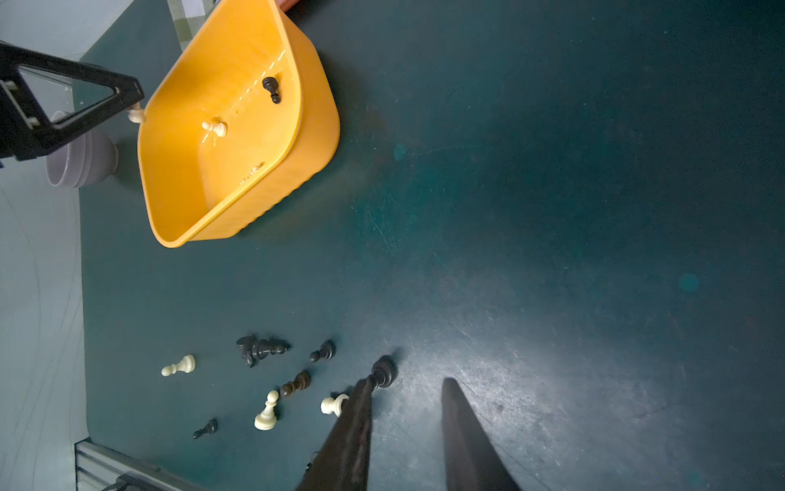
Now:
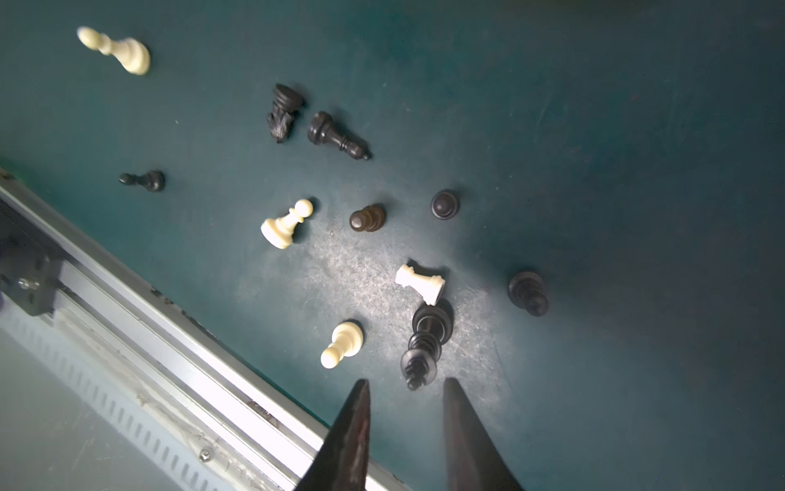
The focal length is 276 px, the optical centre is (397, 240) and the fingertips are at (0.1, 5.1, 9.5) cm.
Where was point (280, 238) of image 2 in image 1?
[265, 423]
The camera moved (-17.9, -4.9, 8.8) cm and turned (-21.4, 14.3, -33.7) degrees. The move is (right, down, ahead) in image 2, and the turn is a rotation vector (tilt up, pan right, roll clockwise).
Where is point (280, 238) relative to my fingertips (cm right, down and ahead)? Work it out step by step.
Same point in image 1: (265, 423)
Lens distortion: small
Corrected for the turn = (265, 423) rotated by (21.4, -14.3, 33.7) degrees = (130, 199)
Disparity in x = 130 - 280 = -150 px
Pixels from centre = 130 - 397 = -267 px
Depth = (focal length · move right - pixels from centre · move ahead) / disparity = (276 · (-17.9) - (-267) · 8.8) / (-150) = (-4940.4 - (-2349.6)) / (-150) = -2590.8 / (-150) = 17.3 cm
Right of the camera = (x - centre x) · depth / focal length = (280 - 397) · 17.3 / 276 = -7.3 cm
Down from the camera = (y - centre y) · depth / focal length = (238 - 240) · 17.3 / 276 = -0.1 cm
From the fingertips = (right, down, depth) - fingertips = (-7.3, -0.1, 17.3) - (0.1, 5.1, 9.5) = (-7.4, -5.2, 7.8) cm
Between the fingers? no
